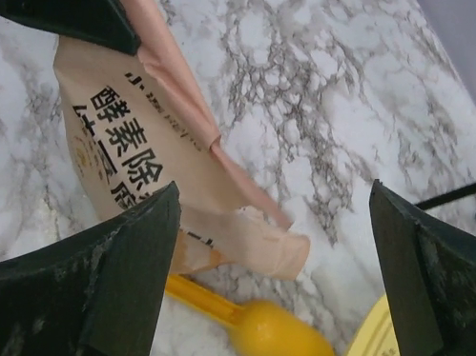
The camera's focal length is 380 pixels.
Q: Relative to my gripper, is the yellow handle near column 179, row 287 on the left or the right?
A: Left, I think.
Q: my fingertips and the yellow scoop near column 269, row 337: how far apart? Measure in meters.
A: Approximately 0.265 meters.
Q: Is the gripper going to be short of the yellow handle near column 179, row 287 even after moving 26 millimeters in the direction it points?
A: Yes.
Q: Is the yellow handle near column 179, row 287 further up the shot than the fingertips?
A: No.
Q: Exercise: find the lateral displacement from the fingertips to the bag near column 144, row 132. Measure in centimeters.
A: Just about 9.2 centimeters to the left.
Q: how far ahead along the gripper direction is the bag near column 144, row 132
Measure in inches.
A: Approximately 3.6 inches.
